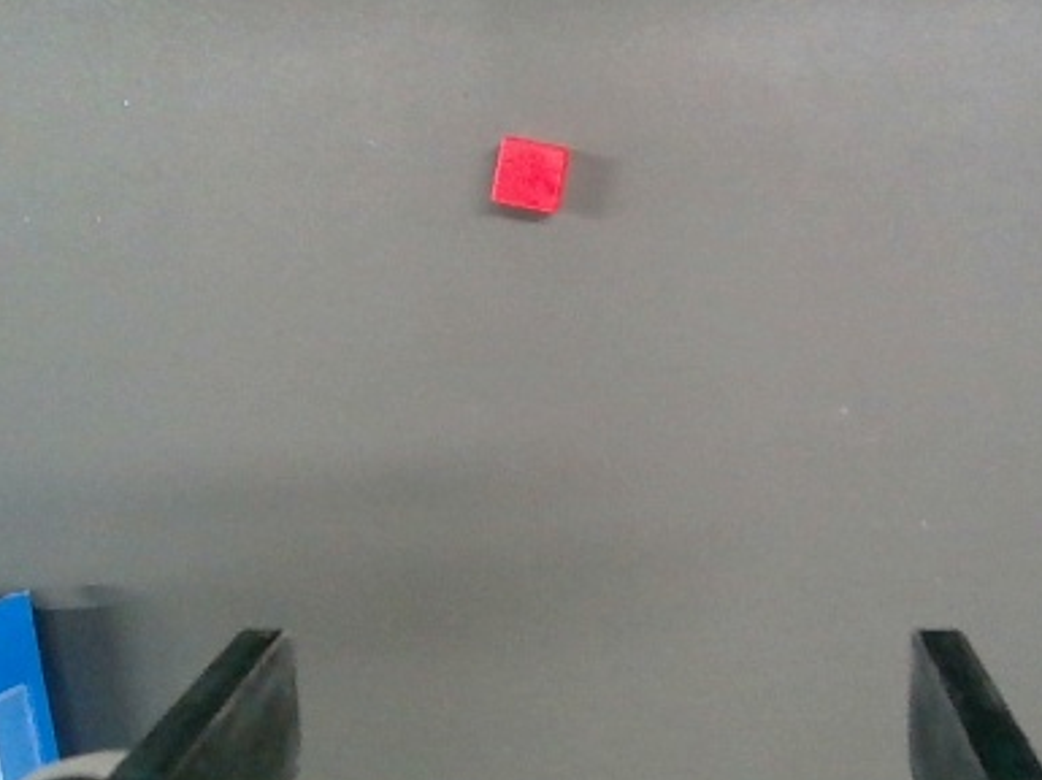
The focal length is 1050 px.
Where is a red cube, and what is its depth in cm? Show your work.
Position in the image: (531, 166)
Edges: (523, 210), (537, 141)
Span in pixels = sqrt((537 - 523)^2 + (210 - 141)^2) = 70 px
True span ≈ 4.0 cm
Depth = focal length * true span / span in pixels = 1050 * 4.0 / 70 = 60.0 cm
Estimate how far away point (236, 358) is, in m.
0.62
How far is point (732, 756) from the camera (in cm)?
65.7
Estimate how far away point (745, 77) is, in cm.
59.9
